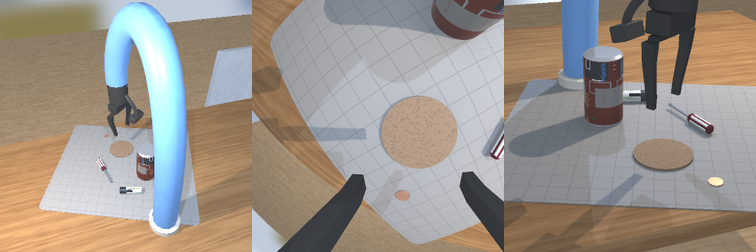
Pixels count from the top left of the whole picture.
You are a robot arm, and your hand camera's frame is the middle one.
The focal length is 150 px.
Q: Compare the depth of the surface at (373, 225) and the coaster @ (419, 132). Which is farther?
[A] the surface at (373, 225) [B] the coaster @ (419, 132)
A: [A]
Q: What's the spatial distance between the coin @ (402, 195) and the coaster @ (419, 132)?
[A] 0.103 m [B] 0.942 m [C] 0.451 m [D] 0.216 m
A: [A]
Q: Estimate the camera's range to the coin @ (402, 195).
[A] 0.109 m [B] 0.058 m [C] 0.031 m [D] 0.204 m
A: [D]
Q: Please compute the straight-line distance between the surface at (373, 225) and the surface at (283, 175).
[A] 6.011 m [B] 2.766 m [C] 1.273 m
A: [C]
